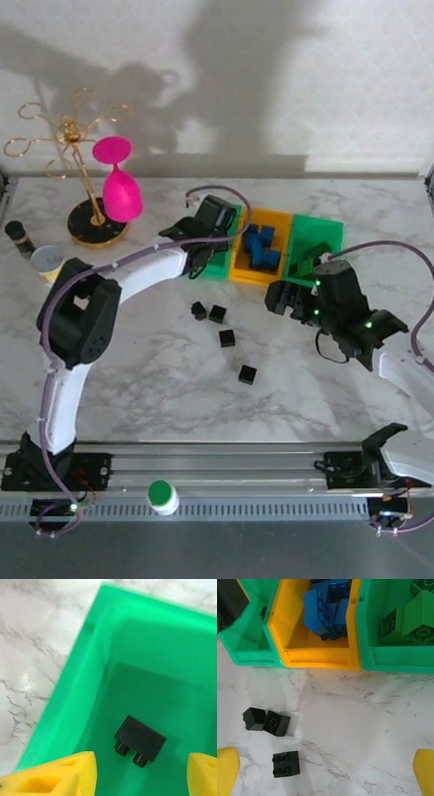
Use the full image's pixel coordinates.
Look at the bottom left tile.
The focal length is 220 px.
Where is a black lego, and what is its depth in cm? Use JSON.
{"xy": [139, 740], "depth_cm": 15.0}
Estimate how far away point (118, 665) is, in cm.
20.2
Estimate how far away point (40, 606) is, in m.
0.220
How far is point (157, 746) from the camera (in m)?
0.149
